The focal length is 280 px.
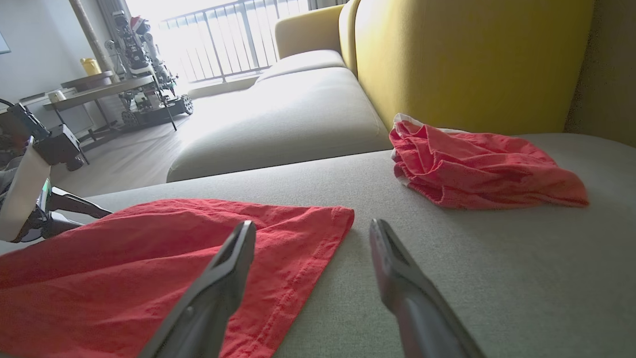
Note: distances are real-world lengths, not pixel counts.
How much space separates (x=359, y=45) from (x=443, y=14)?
33.74 inches

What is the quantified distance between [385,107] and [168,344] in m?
0.781

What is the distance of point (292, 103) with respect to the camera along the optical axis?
0.914 meters

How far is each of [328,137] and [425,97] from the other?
0.218 metres

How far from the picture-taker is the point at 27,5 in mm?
2518

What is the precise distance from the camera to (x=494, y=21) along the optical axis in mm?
497

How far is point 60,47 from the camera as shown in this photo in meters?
2.812

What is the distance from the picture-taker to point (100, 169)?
1.931 metres

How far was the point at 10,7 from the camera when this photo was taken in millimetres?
2350

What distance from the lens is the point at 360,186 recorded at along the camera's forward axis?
1.189ft

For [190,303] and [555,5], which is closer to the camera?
[190,303]

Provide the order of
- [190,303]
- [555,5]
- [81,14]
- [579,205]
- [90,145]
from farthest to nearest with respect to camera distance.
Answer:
[81,14] → [90,145] → [555,5] → [579,205] → [190,303]

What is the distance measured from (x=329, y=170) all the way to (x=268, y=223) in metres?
0.148

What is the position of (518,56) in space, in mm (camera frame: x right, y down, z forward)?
(348, -212, 514)

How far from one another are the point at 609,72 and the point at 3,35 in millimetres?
3751

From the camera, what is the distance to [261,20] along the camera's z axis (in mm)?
3730

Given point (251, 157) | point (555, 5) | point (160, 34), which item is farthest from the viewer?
point (160, 34)

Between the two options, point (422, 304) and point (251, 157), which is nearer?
point (422, 304)

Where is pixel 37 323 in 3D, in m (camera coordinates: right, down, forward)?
(-0.251, 0.127, 0.225)

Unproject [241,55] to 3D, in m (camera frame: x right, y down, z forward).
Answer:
(-1.021, -1.647, 3.918)

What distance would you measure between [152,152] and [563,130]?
227.5 cm

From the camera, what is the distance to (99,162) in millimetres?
2087

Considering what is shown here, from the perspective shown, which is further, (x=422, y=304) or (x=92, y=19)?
(x=92, y=19)
